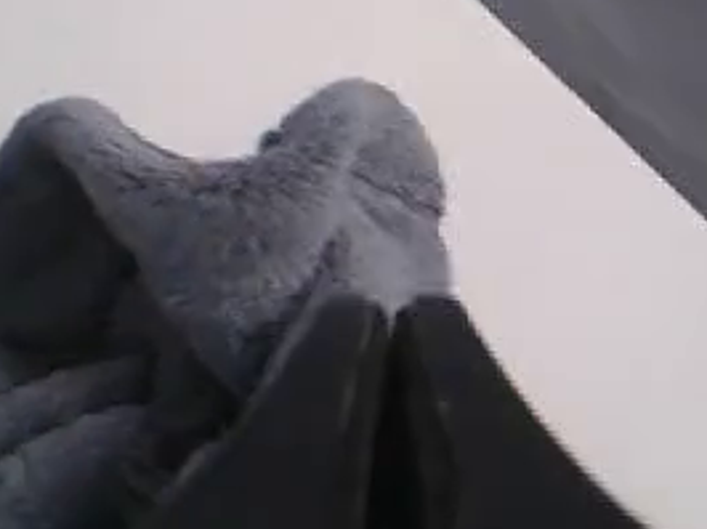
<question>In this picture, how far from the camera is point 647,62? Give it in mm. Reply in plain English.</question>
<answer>Seen from the camera, point 647,62 lies at a depth of 1085 mm.</answer>
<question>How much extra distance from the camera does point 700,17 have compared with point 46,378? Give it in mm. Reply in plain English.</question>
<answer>The front-to-back separation from point 46,378 back to point 700,17 is 767 mm.</answer>
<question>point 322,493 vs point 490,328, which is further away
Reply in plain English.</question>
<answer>Ranking point 322,493 and point 490,328 by depth, the farther comes out as point 490,328.</answer>
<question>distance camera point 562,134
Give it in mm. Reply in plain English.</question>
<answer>The distance from the camera to point 562,134 comes out to 485 mm.</answer>
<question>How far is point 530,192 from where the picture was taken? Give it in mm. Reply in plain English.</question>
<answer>The camera is separated from point 530,192 by 463 mm.</answer>
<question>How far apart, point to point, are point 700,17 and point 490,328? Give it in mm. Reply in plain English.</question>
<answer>Point 700,17 and point 490,328 are 674 mm apart.</answer>
